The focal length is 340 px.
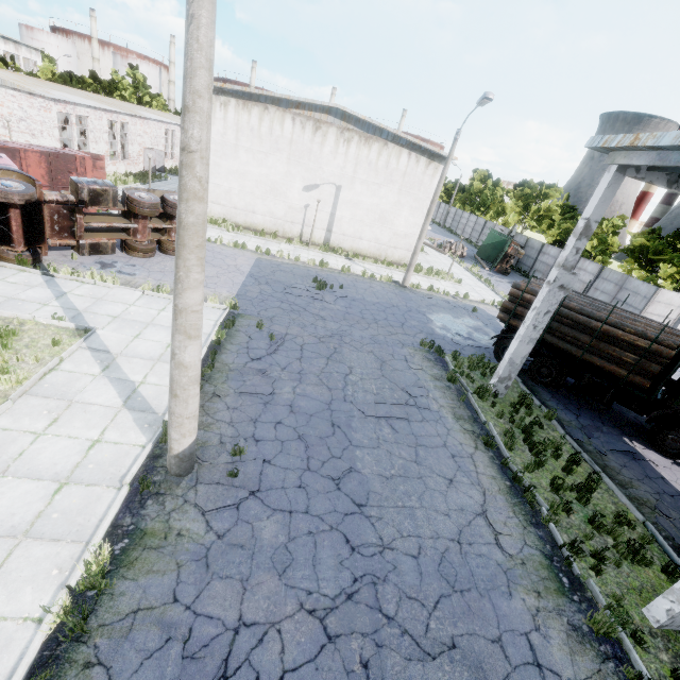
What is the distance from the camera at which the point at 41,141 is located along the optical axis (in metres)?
22.6

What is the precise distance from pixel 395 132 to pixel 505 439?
804 inches

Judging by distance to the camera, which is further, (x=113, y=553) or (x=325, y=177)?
(x=325, y=177)

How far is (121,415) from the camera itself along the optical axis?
299 inches

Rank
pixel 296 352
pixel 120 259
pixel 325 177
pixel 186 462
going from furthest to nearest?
1. pixel 325 177
2. pixel 120 259
3. pixel 296 352
4. pixel 186 462

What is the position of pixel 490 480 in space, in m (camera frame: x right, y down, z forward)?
(3.83, 3.59, 8.66)

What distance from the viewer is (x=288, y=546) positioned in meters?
6.01

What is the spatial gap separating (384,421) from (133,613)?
6.63 meters

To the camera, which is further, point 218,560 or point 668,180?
point 668,180

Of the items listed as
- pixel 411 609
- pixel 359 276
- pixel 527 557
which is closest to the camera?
pixel 411 609

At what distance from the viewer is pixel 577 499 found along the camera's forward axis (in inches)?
345

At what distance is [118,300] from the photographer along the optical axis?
11.8 m

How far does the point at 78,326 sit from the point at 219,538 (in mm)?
7806

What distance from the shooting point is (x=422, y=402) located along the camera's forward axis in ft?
35.9

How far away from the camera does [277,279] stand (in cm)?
1739

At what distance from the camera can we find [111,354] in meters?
9.30

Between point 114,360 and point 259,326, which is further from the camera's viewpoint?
point 259,326

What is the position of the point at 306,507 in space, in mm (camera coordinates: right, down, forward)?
(-665, 3326, 6758)

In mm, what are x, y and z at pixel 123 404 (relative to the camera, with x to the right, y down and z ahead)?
(-5020, 1493, 7895)

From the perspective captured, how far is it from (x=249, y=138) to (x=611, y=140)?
2043 cm

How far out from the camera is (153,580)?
5094 millimetres

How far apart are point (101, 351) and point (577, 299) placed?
660 inches

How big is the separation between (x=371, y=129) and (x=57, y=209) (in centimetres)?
1828
